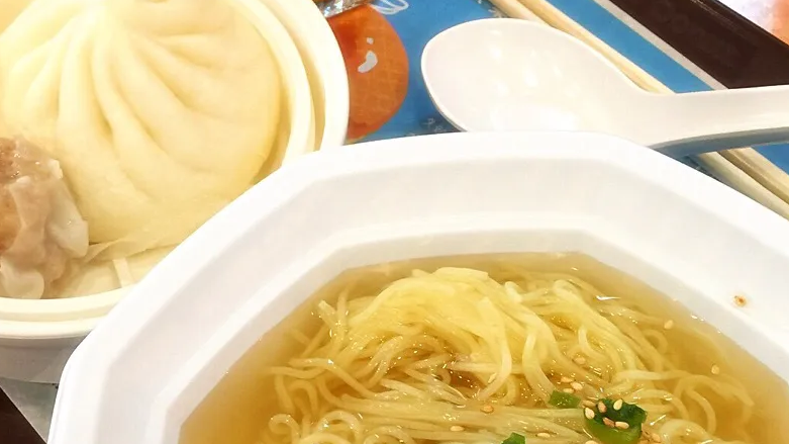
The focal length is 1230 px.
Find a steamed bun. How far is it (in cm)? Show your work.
Pixel: (137, 102)
Edges: (14, 21), (255, 179)
Span in the image = √((255 - 14)² + (179 - 21)²) = 288 px
Physical span ≈ 8.2 cm
Depth = focal length · physical span / span in the image = 1230 · 8.2 / 288 = 35.0 cm
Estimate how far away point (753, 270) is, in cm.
29.0
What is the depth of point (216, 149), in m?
0.352
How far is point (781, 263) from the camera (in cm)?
28.5
